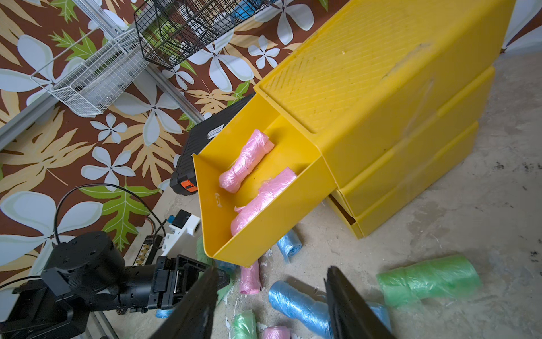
estimated depth of pixel (326, 176): 7.5 inches
pixel (414, 114) camera distance: 7.3 inches
farthest of pixel (425, 57) and pixel (311, 247): Pixel (311, 247)
pixel (364, 8) z distance from camera: 10.0 inches
proximity winner pixel (88, 188) vs pixel (366, 149): Pixel (366, 149)
real distance pixel (366, 149) to pixel (414, 114): 2.2 inches
